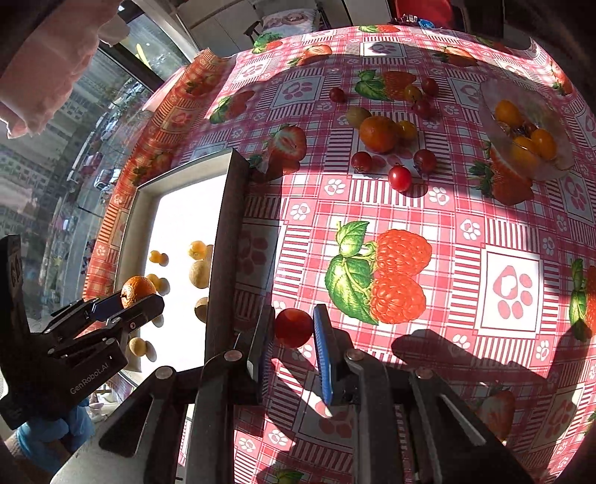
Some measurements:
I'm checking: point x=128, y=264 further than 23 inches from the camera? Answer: No.
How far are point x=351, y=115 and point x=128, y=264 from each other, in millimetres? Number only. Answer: 362
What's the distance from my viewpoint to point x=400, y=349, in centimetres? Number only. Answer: 15.0
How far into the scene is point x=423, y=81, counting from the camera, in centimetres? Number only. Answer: 18.0
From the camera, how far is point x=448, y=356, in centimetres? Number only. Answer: 13.3
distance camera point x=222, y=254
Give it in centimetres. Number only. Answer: 21.2
